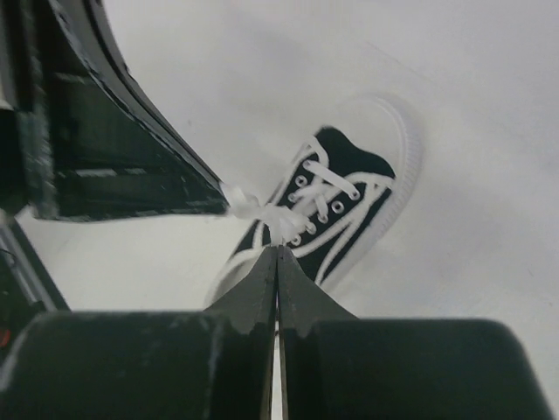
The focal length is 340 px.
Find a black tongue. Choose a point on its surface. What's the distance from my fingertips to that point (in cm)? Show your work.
Where the fingertips would meet: at (277, 254), depth ~ 14.9 cm
Black tongue: at (348, 159), depth ~ 26.9 cm
Forward = object depth - fingertip depth = 26.9 - 14.9 = 12.0 cm
Right of the fingertips ~ 5.5 cm
Down from the fingertips ~ -6.1 cm
Distance = sqrt(forward**2 + right**2 + down**2) = sqrt(12.0**2 + 5.5**2 + (-6.1)**2) = 14.5 cm
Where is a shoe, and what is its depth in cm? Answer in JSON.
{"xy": [341, 196], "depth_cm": 26.2}
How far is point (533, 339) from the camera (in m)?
0.243
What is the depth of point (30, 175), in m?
0.139
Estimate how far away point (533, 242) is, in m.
0.251
